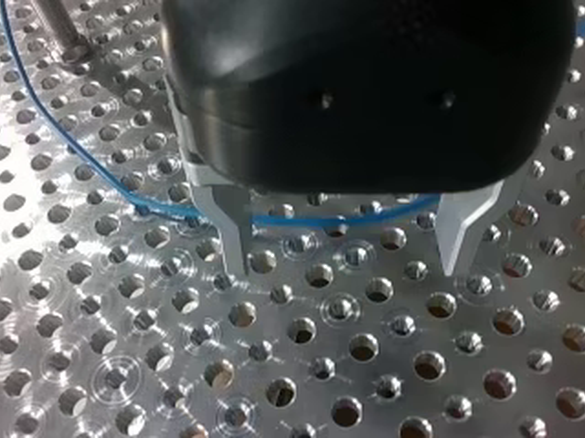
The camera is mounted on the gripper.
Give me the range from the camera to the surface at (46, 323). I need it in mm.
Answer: approximately 186 mm
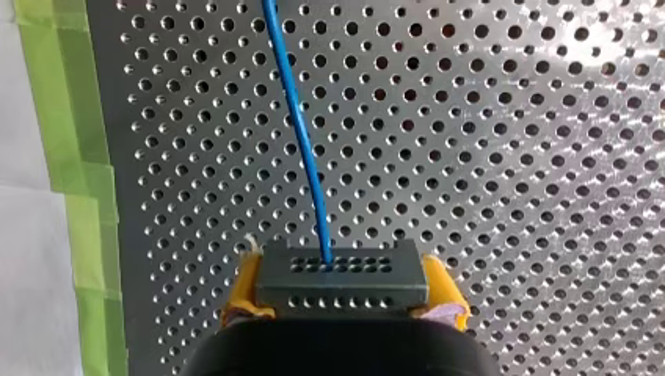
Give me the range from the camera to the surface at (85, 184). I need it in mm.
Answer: approximately 355 mm
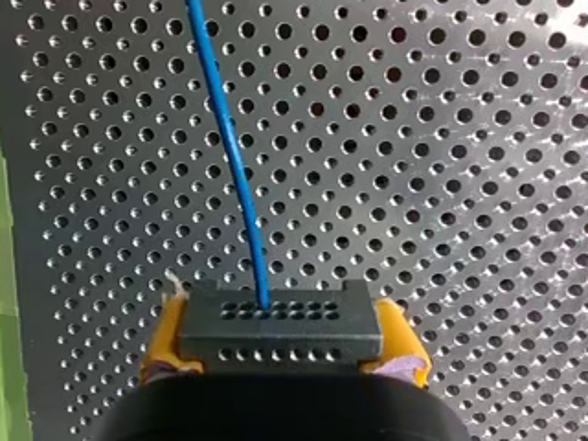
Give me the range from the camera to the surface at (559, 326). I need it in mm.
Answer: approximately 349 mm
